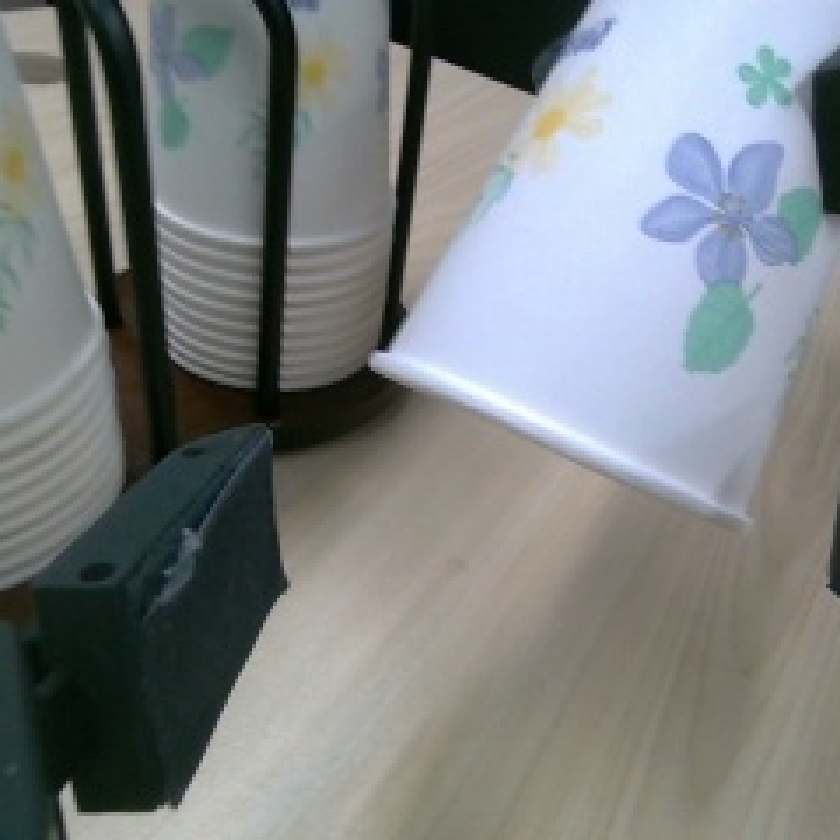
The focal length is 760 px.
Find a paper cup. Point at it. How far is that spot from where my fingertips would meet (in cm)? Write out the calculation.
Where the fingertips would meet: at (548, 470), depth ≈ 11.4 cm
Paper cup: at (614, 313), depth ≈ 10.1 cm
Forward = object depth - fingertip depth = 10.1 - 11.4 = -1.3 cm
Right of the fingertips ≈ 0.8 cm
Down from the fingertips ≈ -2.2 cm
Distance = √(forward² + right² + down²) = √((-1.3)² + 0.8² + (-2.2)²) = 2.7 cm
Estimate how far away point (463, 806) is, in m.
0.163
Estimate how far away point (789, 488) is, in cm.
26.6
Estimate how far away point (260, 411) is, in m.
0.223
